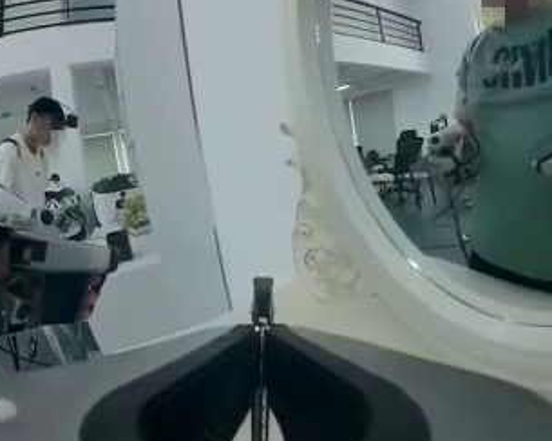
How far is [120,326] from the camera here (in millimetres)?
1037

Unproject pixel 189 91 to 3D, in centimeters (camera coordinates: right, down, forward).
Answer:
(-32.9, -48.6, 93.2)

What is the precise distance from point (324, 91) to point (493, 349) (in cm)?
36.3

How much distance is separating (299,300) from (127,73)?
93.1cm

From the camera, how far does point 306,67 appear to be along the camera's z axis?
0.335m

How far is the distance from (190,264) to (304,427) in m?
1.074

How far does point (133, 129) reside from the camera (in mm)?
865

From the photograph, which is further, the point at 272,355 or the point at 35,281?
the point at 35,281

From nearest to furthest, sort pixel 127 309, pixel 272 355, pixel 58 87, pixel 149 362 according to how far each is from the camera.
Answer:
pixel 149 362 < pixel 272 355 < pixel 127 309 < pixel 58 87

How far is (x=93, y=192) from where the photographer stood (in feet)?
6.567

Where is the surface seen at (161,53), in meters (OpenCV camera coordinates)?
(-0.422, -0.614, 0.850)

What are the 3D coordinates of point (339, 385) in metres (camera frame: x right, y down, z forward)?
(0.018, 0.047, 0.072)

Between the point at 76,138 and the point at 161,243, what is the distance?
2226 mm

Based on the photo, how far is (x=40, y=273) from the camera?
0.211 m

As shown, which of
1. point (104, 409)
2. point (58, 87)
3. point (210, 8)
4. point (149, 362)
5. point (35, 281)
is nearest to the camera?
point (104, 409)

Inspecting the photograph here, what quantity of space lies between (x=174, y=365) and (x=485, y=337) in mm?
287

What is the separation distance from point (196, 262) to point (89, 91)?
3003 millimetres

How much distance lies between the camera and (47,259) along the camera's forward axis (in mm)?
196

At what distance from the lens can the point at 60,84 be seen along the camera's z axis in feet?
6.883

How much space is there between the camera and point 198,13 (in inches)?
28.04

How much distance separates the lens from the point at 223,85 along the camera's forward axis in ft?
2.233

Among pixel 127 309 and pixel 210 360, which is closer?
pixel 210 360

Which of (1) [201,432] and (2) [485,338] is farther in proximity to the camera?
(2) [485,338]
